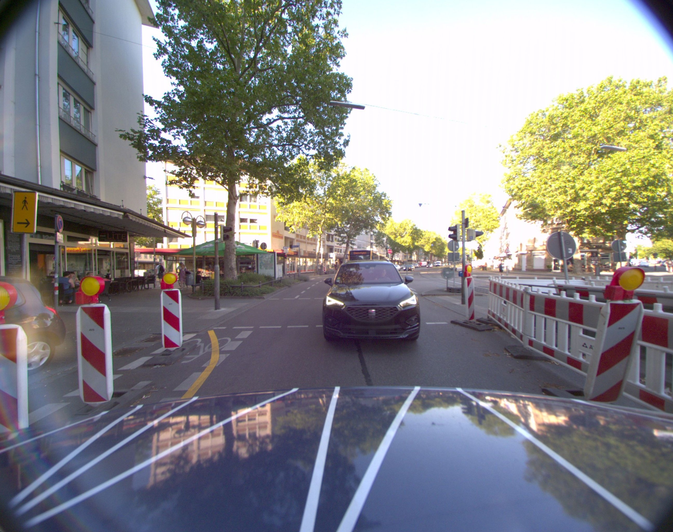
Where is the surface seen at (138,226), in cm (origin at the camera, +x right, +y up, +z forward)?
(-1009, 213, 1197)

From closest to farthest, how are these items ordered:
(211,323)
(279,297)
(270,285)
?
1. (211,323)
2. (279,297)
3. (270,285)

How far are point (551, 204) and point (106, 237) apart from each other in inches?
1486

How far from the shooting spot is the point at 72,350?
2.36 metres

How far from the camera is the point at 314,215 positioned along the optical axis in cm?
3514

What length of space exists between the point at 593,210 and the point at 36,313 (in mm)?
40947

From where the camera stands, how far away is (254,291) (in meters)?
10.9

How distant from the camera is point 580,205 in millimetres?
23672

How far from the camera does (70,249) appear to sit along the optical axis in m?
10.7

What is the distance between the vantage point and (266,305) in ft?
32.6

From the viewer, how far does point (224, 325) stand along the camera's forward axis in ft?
22.3

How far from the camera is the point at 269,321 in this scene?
712cm

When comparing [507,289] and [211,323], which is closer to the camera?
[507,289]

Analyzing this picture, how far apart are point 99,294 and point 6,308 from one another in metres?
8.04

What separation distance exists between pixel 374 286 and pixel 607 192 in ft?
115

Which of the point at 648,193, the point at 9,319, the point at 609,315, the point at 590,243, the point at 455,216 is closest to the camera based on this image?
the point at 609,315

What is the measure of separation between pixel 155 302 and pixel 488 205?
62653mm

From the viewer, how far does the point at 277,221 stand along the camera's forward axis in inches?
1145

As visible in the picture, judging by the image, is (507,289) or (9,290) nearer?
(9,290)

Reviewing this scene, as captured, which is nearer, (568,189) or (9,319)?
(9,319)

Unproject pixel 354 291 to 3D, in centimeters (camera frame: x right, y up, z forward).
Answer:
(36, -49, 503)

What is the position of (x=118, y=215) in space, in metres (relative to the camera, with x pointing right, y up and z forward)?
(-8.26, 1.98, 8.90)

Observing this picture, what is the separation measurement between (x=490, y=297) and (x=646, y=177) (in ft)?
93.2
